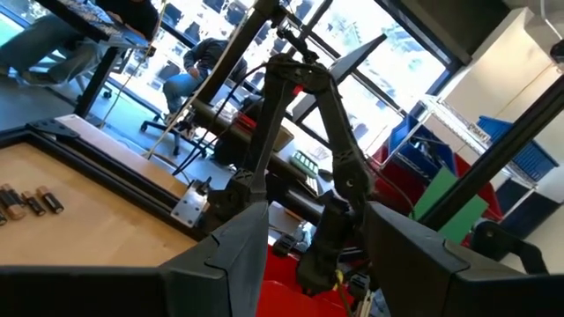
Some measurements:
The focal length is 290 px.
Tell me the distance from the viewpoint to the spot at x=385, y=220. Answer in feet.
0.3 ft
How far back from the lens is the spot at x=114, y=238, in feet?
1.5 ft
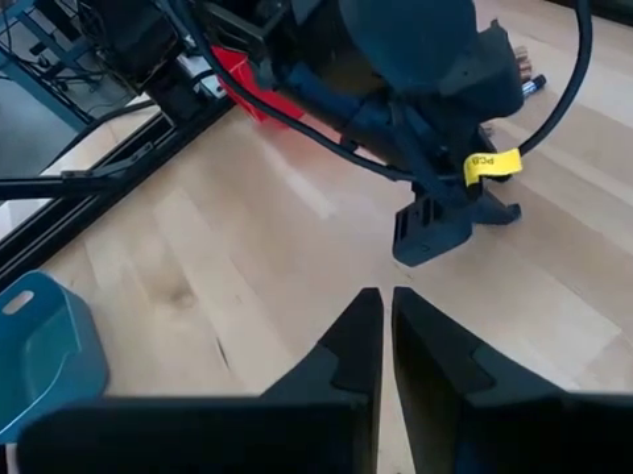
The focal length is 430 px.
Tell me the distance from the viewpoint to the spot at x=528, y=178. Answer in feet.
1.1 ft
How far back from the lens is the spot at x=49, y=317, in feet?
1.6 ft
